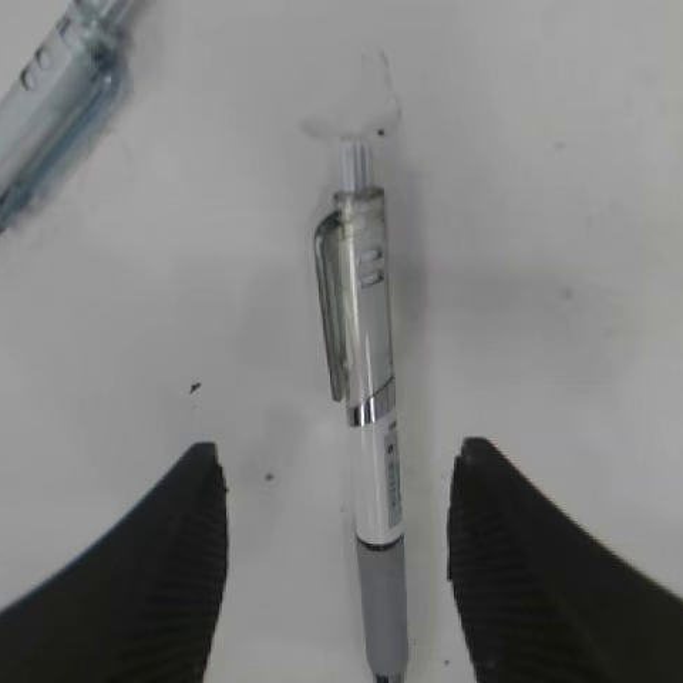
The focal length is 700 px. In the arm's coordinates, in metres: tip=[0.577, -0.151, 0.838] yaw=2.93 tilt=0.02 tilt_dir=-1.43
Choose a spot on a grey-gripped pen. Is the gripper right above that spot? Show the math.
Grey-gripped pen: pixel (370, 470)
Going straight down, the gripper lands at: (332, 362)
Offset right in the picture ≈ 0.009 m
Offset up in the picture ≈ -0.028 m
Picture right, in the arm's axes = (cos(yaw), sin(yaw)) = (cos(2.93), sin(2.93)) = (-0.978, 0.210)
Picture up, in the arm's axes = (-sin(yaw), cos(yaw)) = (-0.210, -0.978)
Move = offset right × picture right + offset up × picture up = 0.009 × (-0.978, 0.210) + (-0.028) × (-0.210, -0.978) = (-0.003, 0.029) m
Target = tip + move = (0.577, -0.151) + (-0.003, 0.029) = (0.574, -0.122) m
Distance to move = √((-0.003)² + 0.029²) = 0.029 m
Lined up (within 0.02 m)? 0.029 ≥ 0.02, so no
